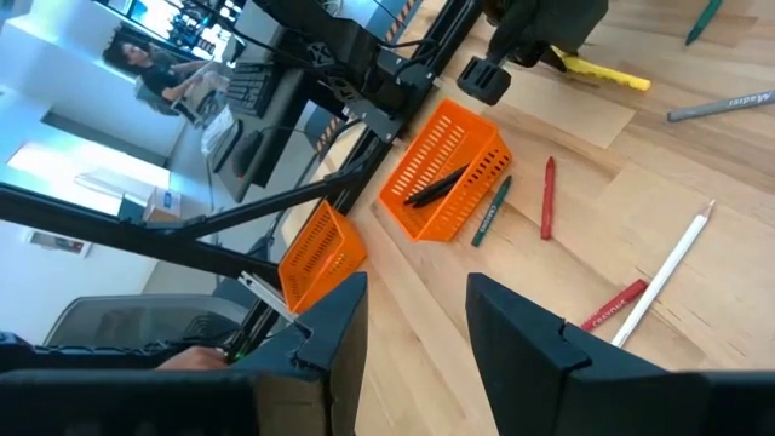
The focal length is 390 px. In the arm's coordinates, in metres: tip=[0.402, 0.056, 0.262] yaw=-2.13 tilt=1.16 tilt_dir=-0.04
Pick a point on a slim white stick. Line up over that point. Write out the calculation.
Slim white stick: at (700, 219)
Spot straight below the gripper: (707, 390)
Offset right in the image ≈ 0.040 m
Offset up in the image ≈ 0.112 m
Image right, in the arm's axes = (cos(yaw), sin(yaw)) = (cos(-2.13), sin(-2.13)) = (-0.531, -0.848)
Image up, in the arm's axes = (-sin(yaw), cos(yaw)) = (0.848, -0.531)
Move = offset right * image right + offset up * image up = 0.040 * (-0.531, -0.848) + 0.112 * (0.848, -0.531) = (0.074, -0.093) m
Target = tip + move = (0.402, 0.056) + (0.074, -0.093) = (0.476, -0.037) m
Distance to move = sqrt(0.074^2 + (-0.093)^2) = 0.119 m
Already lined up (within 0.02 m)? 0.119 >= 0.02, so no
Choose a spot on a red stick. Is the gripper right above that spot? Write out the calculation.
Red stick: at (627, 296)
Spot straight below the gripper: (707, 390)
Offset right in the image ≈ -0.025 m
Offset up in the image ≈ 0.070 m
Image right, in the arm's axes = (cos(yaw), sin(yaw)) = (cos(-2.13), sin(-2.13)) = (-0.531, -0.848)
Image up, in the arm's axes = (-sin(yaw), cos(yaw)) = (0.848, -0.531)
Move = offset right * image right + offset up * image up = -0.025 * (-0.531, -0.848) + 0.070 * (0.848, -0.531) = (0.073, -0.016) m
Target = tip + move = (0.402, 0.056) + (0.073, -0.016) = (0.475, 0.040) m
Distance to move = sqrt(0.073^2 + (-0.016)^2) = 0.075 m
Lined up (within 0.02 m)? 0.075 >= 0.02, so no
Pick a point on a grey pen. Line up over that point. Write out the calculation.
Grey pen: at (759, 98)
Spot straight below the gripper: (707, 390)
Offset right in the image ≈ 0.104 m
Offset up in the image ≈ 0.185 m
Image right, in the arm's axes = (cos(yaw), sin(yaw)) = (cos(-2.13), sin(-2.13)) = (-0.531, -0.848)
Image up, in the arm's axes = (-sin(yaw), cos(yaw)) = (0.848, -0.531)
Move = offset right * image right + offset up * image up = 0.104 * (-0.531, -0.848) + 0.185 * (0.848, -0.531) = (0.102, -0.186) m
Target = tip + move = (0.402, 0.056) + (0.102, -0.186) = (0.504, -0.130) m
Distance to move = sqrt(0.102^2 + (-0.186)^2) = 0.212 m
Already lined up (within 0.02 m)? 0.212 >= 0.02, so no
